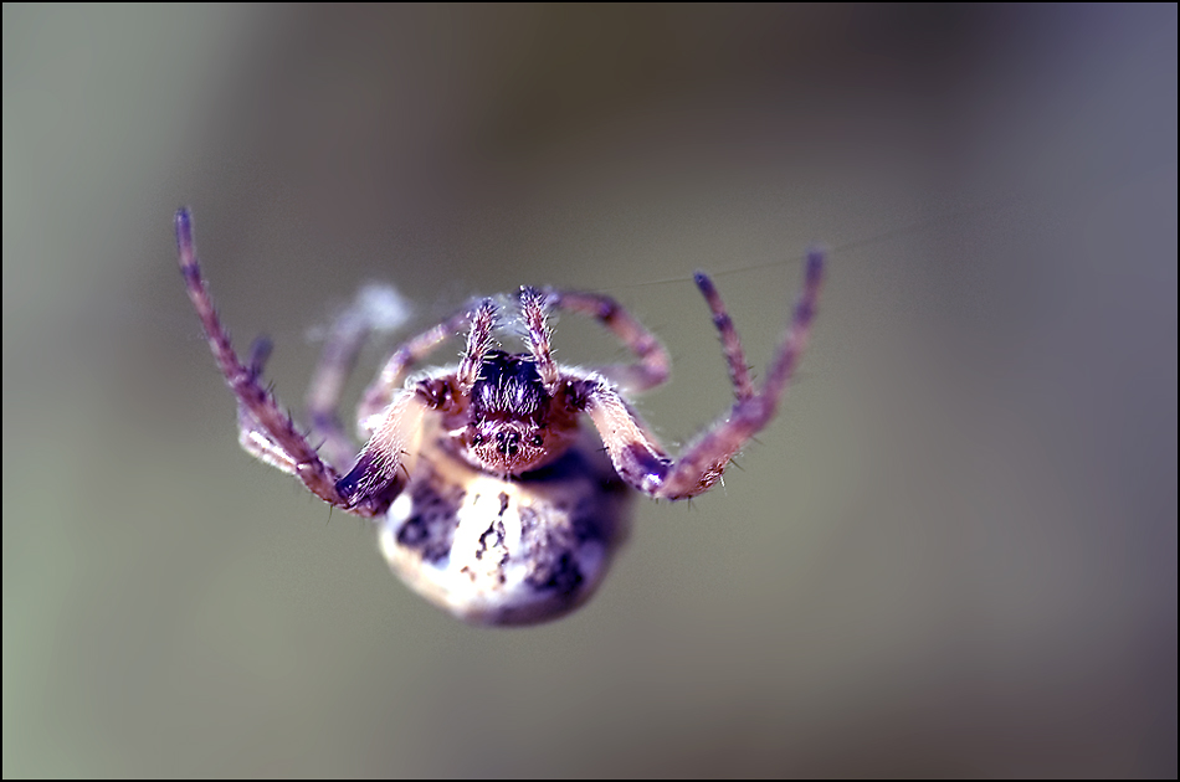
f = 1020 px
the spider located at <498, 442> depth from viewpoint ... 2.7 centimeters
